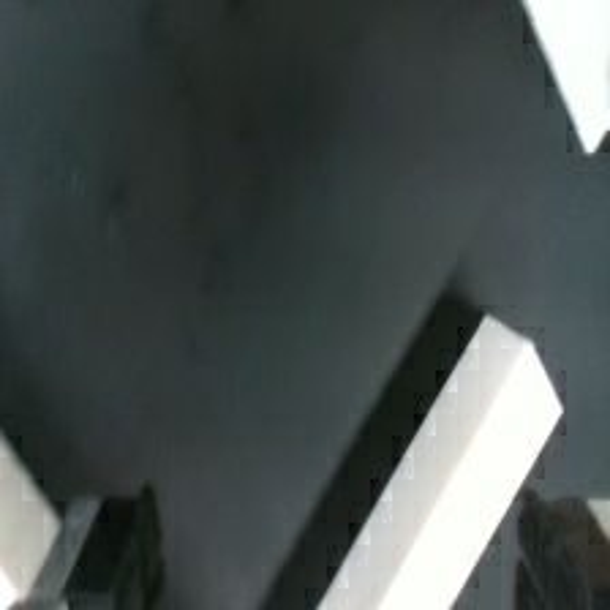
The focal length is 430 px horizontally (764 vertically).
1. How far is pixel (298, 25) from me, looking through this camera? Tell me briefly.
161 millimeters.
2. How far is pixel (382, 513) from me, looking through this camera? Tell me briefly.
178 millimeters.
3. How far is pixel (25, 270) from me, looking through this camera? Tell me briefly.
155 millimeters.
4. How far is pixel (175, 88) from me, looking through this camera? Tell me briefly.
157 millimeters.
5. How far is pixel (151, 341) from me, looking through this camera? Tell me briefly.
164 millimeters.
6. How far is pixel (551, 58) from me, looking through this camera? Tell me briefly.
175 millimeters.
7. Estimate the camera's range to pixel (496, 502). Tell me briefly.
Approximately 158 millimeters.
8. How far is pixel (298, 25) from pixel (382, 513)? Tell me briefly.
approx 114 millimeters
